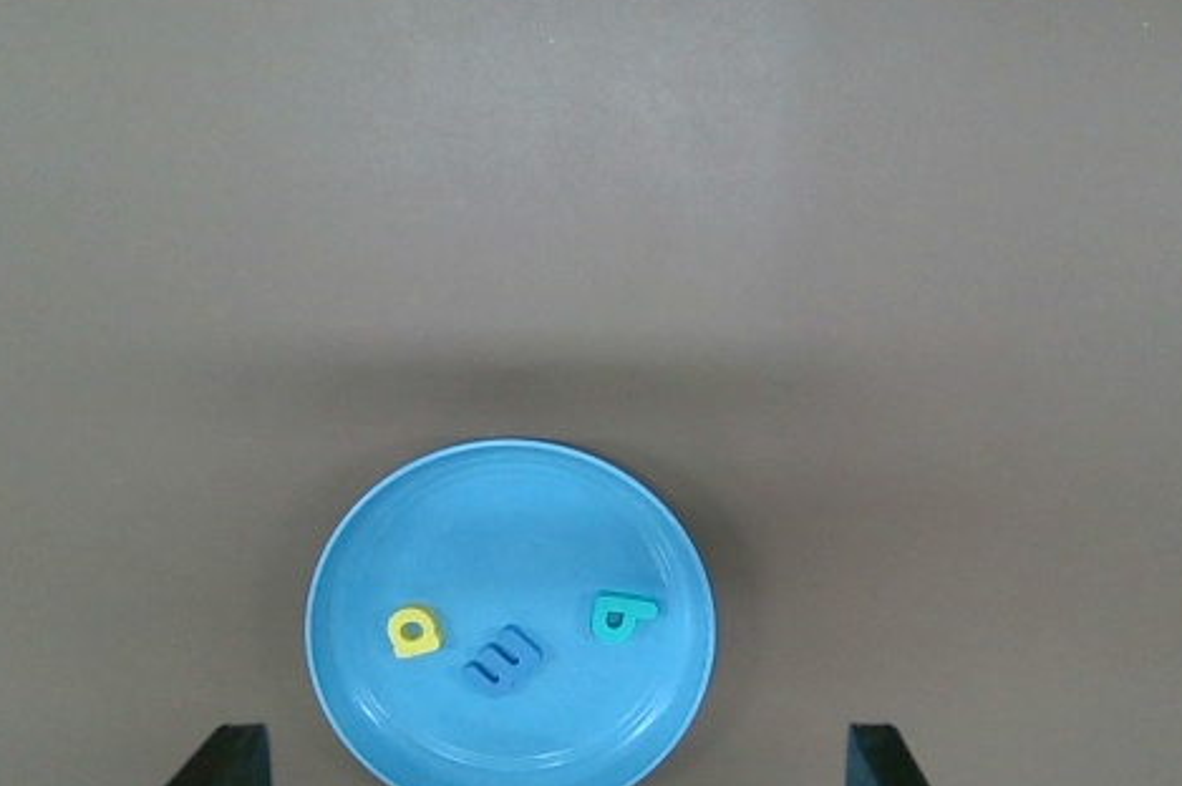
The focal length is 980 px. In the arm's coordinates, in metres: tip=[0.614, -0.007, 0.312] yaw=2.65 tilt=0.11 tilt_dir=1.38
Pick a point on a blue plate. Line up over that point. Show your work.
Blue plate: at (527, 757)
Spot straight below the gripper: (579, 377)
Error right in the picture ≈ -0.032 m
Error up in the picture ≈ -0.196 m
Picture right, in the arm's axes = (cos(yaw), sin(yaw)) = (cos(2.65), sin(2.65)) = (-0.882, 0.472)
Picture up, in the arm's axes = (-sin(yaw), cos(yaw)) = (-0.472, -0.882)
Move = error right · picture right + error up · picture up = -0.032 · (-0.882, 0.472) + (-0.196) · (-0.472, -0.882) = (0.121, 0.158) m
Target = tip + move = (0.614, -0.007) + (0.121, 0.158) = (0.735, 0.151) m
Distance to move = √(0.121² + 0.158²) = 0.199 m
Lined up before the move (within 0.02 m)? 0.199 ≥ 0.02, so no
